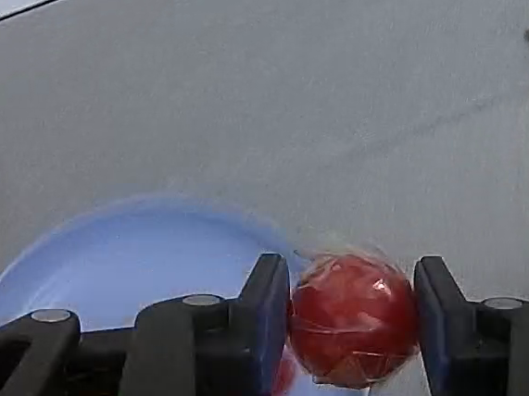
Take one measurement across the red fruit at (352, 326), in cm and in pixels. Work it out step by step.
True span: about 2.7 cm
Edges: (352, 254), (352, 388)
Apparent span = 388 - 254 = 134 px
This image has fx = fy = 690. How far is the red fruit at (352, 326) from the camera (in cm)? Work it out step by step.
Distance = focal length * true span / apparent span = 690 * 2.7 / 134 = 13.9 cm
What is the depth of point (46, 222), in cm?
35.9
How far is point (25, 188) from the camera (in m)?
0.374
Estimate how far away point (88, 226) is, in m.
0.330
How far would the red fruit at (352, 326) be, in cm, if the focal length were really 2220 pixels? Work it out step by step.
Distance = focal length * true span / apparent span = 2220 * 2.7 / 134 = 44.7 cm
